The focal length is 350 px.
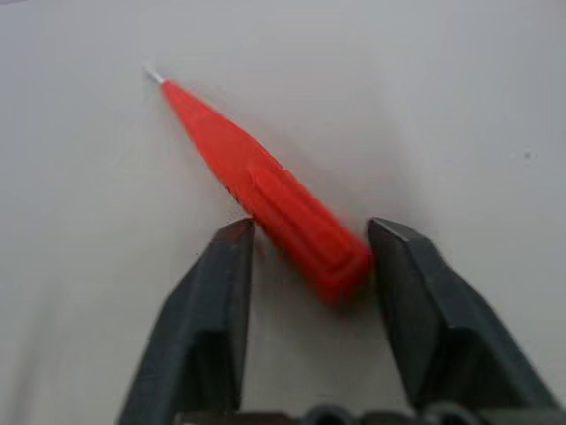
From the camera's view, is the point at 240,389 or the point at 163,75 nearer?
the point at 240,389

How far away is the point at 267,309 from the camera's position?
9.1 cm

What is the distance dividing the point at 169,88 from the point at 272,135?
0.143ft

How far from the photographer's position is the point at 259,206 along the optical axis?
104 millimetres

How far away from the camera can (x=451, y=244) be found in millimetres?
95

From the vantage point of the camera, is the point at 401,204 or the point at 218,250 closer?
the point at 218,250

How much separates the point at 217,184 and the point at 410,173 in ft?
0.199

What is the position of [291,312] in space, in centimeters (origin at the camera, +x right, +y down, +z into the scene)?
(0.2, 2.5, 9.0)

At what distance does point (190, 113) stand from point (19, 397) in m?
0.096

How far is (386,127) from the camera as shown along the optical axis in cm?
12.2

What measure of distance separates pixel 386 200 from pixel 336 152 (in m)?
0.023

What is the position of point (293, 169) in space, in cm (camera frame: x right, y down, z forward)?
(0.3, -1.4, 10.9)

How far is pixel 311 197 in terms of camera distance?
0.103 m

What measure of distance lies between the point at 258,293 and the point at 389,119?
0.252 feet

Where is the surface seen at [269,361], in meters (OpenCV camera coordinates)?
(-0.004, 0.037, 0.087)

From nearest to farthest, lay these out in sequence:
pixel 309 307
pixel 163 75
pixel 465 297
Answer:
1. pixel 465 297
2. pixel 309 307
3. pixel 163 75

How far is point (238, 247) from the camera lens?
8.2cm

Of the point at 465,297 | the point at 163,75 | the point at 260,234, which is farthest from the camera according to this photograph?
the point at 163,75

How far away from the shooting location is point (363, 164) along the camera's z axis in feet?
0.368

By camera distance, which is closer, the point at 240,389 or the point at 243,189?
the point at 240,389

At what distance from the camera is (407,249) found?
79mm

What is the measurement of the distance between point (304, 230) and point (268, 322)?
0.026 m

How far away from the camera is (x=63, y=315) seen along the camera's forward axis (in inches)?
3.96
